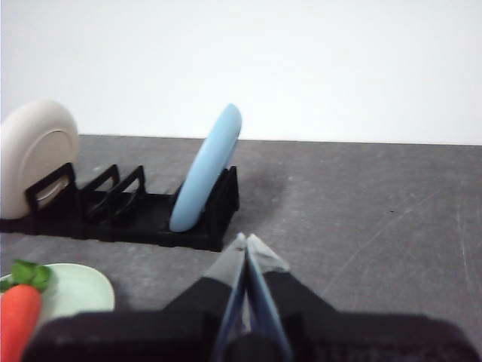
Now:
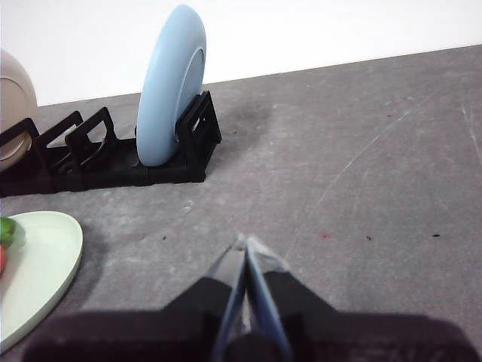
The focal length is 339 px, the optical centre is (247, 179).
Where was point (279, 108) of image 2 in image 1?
[294, 182]
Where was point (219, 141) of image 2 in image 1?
[237, 209]
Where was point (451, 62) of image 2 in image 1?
[453, 160]
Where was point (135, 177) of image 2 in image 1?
[160, 238]
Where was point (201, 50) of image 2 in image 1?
[236, 138]
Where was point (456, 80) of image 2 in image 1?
[456, 182]
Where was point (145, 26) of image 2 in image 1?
[181, 82]
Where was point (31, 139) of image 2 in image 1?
[68, 180]
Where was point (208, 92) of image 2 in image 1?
[234, 167]
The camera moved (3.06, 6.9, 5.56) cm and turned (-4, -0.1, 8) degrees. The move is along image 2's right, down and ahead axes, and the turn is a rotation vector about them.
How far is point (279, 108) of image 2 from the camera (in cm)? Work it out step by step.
Match in image 1: (294, 182)
Lens distortion: small
Corrected for the turn = (294, 182) rotated by (4, 0.1, -8) degrees = (293, 152)
Disparity in y = 152 - 108 = 44 px
Pixels from centre = 152 - 179 = -27 px
Depth = (focal length * move down - pixels from centre * move ahead) / disparity = (339 * 6.9 - (-27) * 5.56) / 44 = (2339.1 - (-150.12)) / 44 = 2489.22 / 44 = 56.6 cm
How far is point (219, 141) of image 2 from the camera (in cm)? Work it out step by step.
Match in image 1: (237, 209)
Lens distortion: small
Corrected for the turn = (237, 209) rotated by (4, 0.1, -8) degrees = (240, 186)
Disparity in y = 186 - 141 = 45 px
Pixels from centre = 186 - 179 = 7 px
Depth = (focal length * move down - pixels from centre * move ahead) / disparity = (339 * 6.9 - 7 * 5.56) / 45 = (2339.1 - 38.92) / 45 = 2300.18 / 45 = 51.1 cm
